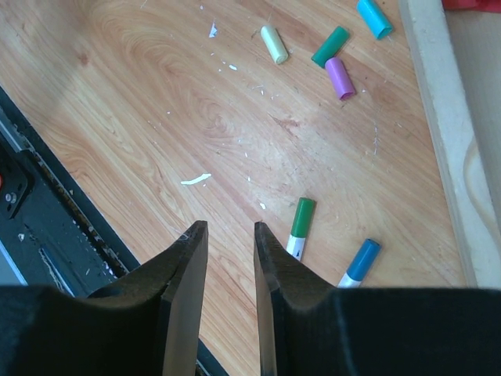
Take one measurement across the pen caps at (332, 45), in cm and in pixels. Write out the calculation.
Physical size: about 3.2 cm
Edge pixels: (317, 63), (346, 29)
Apparent size = sqrt((346 - 317)^2 + (63 - 29)^2) = 45 px
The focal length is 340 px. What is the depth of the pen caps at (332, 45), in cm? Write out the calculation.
Distance from the camera = focal length * physical size / apparent size = 340 * 3.2 / 45 = 24.2 cm
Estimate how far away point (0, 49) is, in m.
0.46
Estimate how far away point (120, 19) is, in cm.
35.9
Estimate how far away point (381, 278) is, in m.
0.24
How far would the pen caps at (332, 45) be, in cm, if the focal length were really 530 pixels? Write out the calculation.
Distance from the camera = focal length * physical size / apparent size = 530 * 3.2 / 45 = 37.7 cm
